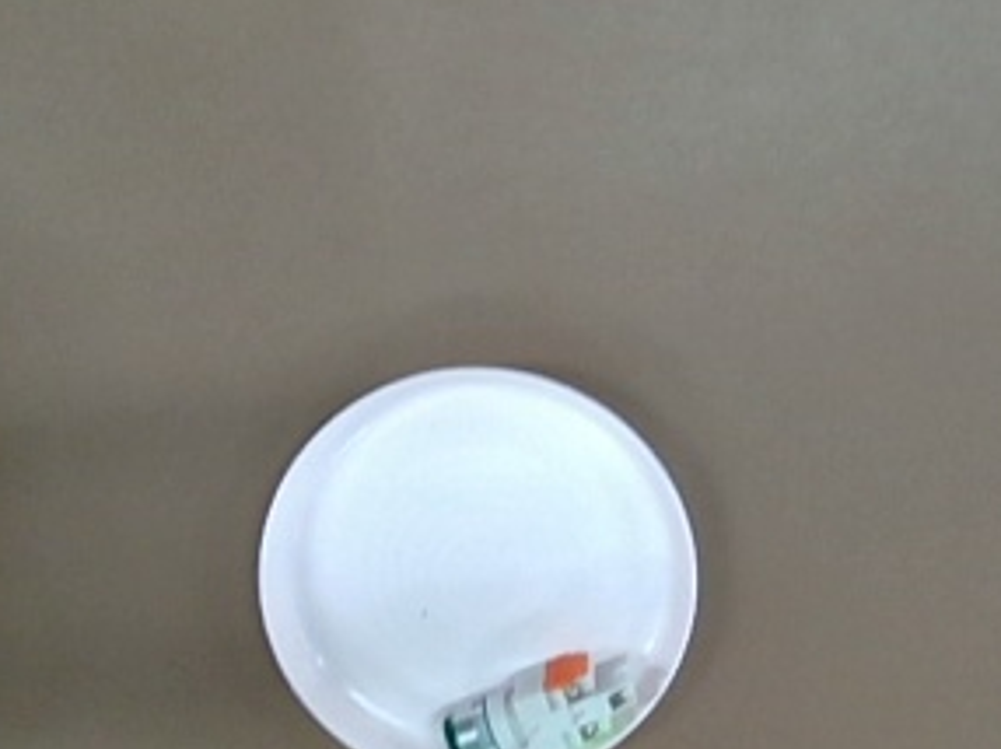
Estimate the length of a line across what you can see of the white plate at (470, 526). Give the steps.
True span ≈ 18.4 cm
Opposite edges: (260, 579), (694, 579)
Span in pixels = 694 - 260 = 434 px
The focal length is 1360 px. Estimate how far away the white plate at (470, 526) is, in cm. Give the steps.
Depth = focal length · true span / span in pixels = 1360 · 18.4 / 434 = 57.7 cm
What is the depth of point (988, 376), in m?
0.579
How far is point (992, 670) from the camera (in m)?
0.608
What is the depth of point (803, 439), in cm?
58.2
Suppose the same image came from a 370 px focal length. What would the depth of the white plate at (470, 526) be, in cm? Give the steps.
Depth = focal length · true span / span in pixels = 370 · 18.4 / 434 = 15.7 cm
